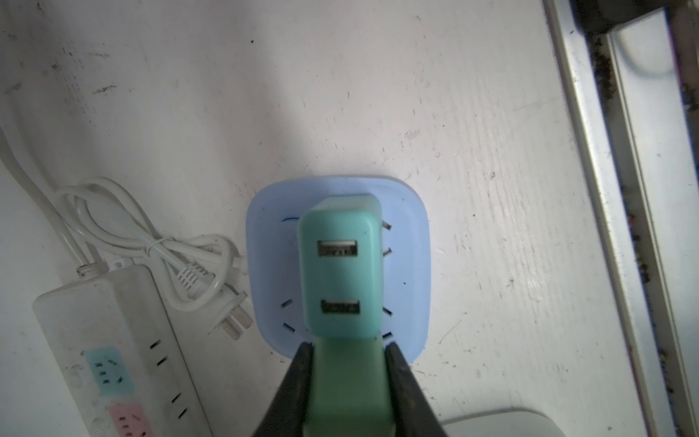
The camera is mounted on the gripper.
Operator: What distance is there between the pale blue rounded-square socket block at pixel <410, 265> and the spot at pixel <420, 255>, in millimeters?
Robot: 6
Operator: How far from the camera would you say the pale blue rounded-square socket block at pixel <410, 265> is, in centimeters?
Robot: 11.7
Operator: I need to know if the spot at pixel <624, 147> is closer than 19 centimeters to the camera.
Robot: yep
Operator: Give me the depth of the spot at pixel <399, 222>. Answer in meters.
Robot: 0.115
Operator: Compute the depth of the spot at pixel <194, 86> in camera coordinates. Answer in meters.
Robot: 0.157
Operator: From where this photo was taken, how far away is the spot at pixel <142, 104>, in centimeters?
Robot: 16.6
